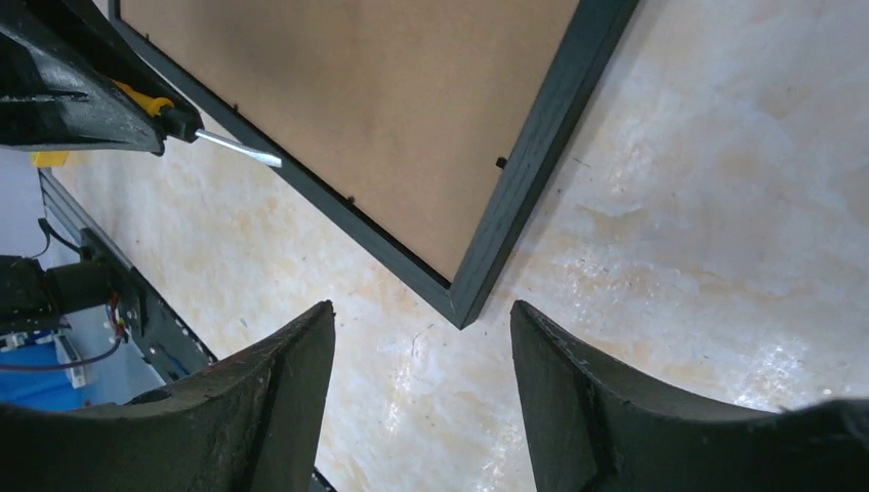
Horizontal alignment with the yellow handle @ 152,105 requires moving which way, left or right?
Left.
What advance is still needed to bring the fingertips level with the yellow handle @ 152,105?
11 centimeters.
